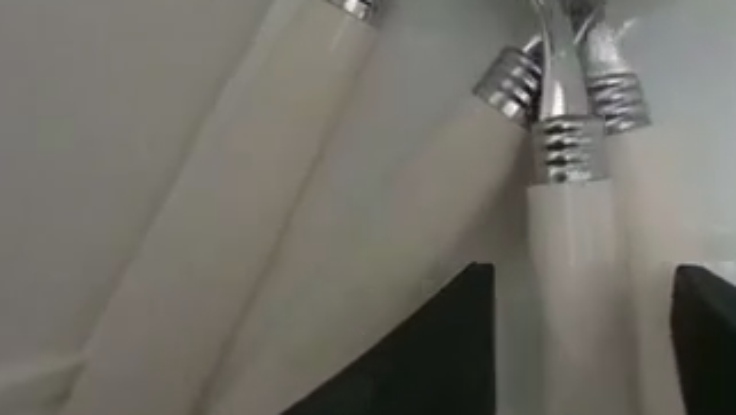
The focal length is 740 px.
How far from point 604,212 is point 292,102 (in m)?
0.047

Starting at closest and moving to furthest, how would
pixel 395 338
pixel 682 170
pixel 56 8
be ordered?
1. pixel 395 338
2. pixel 682 170
3. pixel 56 8

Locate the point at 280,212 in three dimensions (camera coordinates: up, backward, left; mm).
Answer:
(-1, -111, 12)

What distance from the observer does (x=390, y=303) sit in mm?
108

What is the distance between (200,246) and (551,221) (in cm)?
5.0

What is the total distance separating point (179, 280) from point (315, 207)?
21mm

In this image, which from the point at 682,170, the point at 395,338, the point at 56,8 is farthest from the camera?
the point at 56,8

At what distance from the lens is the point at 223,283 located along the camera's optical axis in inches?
4.41

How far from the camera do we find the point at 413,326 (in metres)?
0.084

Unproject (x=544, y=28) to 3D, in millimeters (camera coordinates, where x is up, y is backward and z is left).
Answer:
(25, -100, -24)

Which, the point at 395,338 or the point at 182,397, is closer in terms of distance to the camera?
the point at 395,338

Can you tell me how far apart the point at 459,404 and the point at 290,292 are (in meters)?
0.043

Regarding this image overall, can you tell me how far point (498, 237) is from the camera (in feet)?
0.349

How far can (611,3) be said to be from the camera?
105mm

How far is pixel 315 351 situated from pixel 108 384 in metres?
0.030

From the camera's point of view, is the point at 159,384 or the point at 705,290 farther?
the point at 159,384

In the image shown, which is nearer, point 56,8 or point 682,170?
point 682,170

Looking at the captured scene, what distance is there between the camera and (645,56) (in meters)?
0.104

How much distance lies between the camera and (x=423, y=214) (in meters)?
0.105

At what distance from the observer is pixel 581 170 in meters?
0.097

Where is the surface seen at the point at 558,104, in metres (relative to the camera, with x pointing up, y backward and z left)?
(0.014, -0.098, -0.026)

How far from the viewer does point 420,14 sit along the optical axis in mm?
111

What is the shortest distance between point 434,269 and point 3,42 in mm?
77
